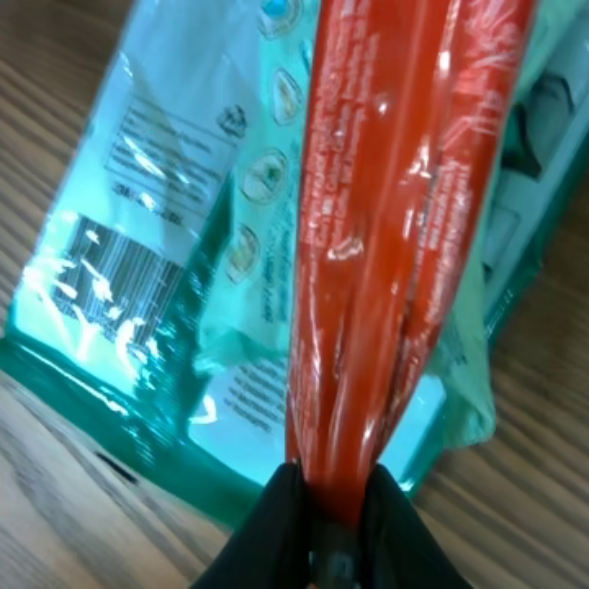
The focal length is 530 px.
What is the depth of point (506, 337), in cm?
14.2
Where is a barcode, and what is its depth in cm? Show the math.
Position in the image: (118, 280)
Edge pixels: (95, 322), (135, 243)
Apparent size = √((135 - 95)² + (322 - 243)²) = 89 px
Real size ≈ 2.7 cm
Distance = focal length · real size / apparent size = 530 · 2.7 / 89 = 16.1 cm
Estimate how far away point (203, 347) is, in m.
0.132
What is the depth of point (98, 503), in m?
0.182
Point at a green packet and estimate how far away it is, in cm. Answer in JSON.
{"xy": [94, 350], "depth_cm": 16.0}
